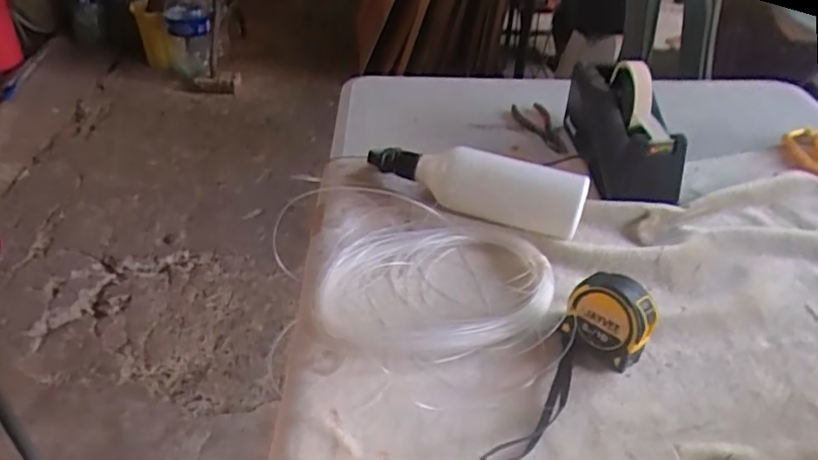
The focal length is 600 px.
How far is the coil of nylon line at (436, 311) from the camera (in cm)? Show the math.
Endpoints: (276, 263), (550, 263)
Physical size ≈ 24.7 cm
Size in pixels = 550 − 276 = 274 px
Distance from the camera = focal length × physical size / size in pixels = 600 × 24.7 / 274 = 54.1 cm
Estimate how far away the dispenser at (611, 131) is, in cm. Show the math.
Endpoints: (621, 66), (622, 201)
Physical size ≈ 15.6 cm
Size in pixels = √((622 − 621)² + (201 − 66)²) = 135 px
Distance from the camera = focal length × physical size / size in pixels = 600 × 15.6 / 135 = 69.3 cm
